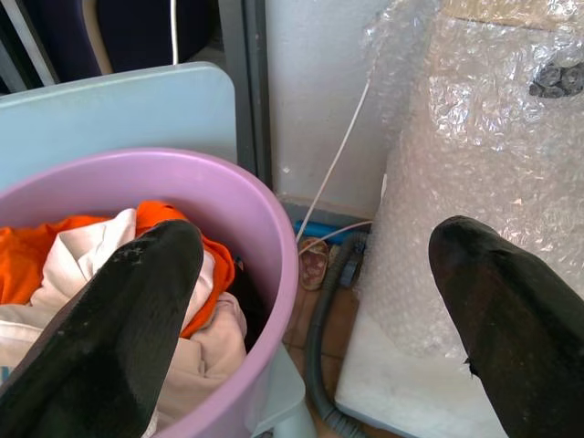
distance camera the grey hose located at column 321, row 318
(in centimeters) 90.5 centimeters
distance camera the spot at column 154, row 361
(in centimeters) 7.3 centimeters
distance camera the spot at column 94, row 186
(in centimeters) 41.8 centimeters
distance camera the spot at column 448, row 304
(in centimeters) 9.6 centimeters
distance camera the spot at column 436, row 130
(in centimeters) 24.4 centimeters
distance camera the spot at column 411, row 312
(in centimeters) 33.9 centimeters
